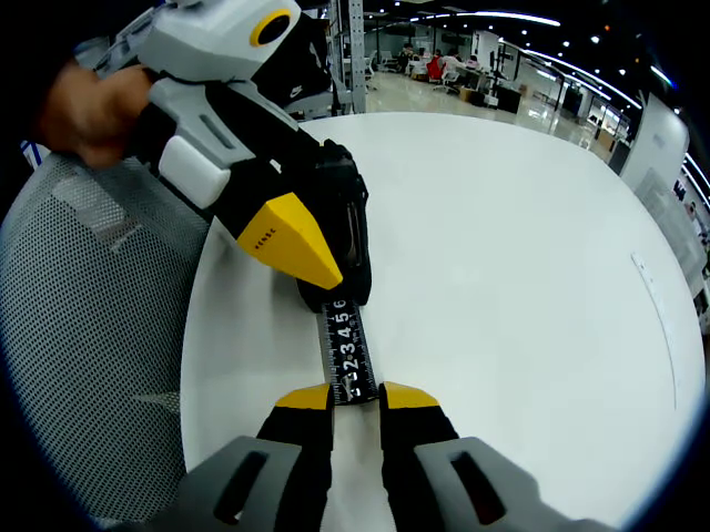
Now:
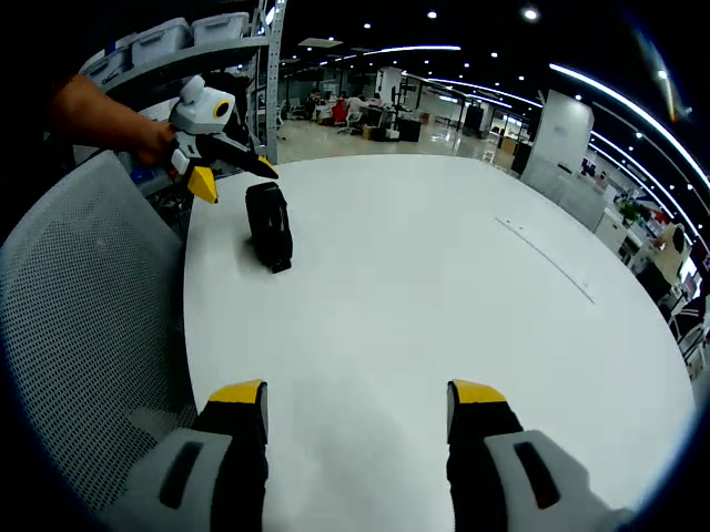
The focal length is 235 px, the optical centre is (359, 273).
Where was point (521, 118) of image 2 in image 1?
[619, 113]
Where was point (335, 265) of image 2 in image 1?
[444, 334]
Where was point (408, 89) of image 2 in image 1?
[506, 57]
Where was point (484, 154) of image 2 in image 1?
[580, 141]
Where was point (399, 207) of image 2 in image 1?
[539, 215]
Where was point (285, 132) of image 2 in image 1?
[376, 83]
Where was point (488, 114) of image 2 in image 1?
[587, 101]
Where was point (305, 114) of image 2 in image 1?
[398, 68]
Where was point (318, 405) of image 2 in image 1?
out of view
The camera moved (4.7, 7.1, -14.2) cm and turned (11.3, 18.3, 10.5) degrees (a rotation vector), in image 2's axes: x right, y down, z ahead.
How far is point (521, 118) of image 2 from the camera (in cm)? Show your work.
In image 1: (619, 113)
Lens distortion: too large to triangulate
Estimated depth ≈ 379.4 cm
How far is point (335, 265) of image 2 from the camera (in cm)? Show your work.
In image 1: (444, 334)
Lens distortion: small
Corrected for the turn = (444, 334) rotated by (-11.3, -18.3, -10.5) degrees = (382, 370)
Shift in y = 370 − 265 = 105 px
Pixels from centre = 370 − 273 = 97 px
Depth = (focal length × move down − pixels from centre × move ahead) / shift = (235 × 7.1 − 97 × (-14.2)) / 105 = (1668.5 − (-1377.4)) / 105 = 3045.9 / 105 = 29.0 cm
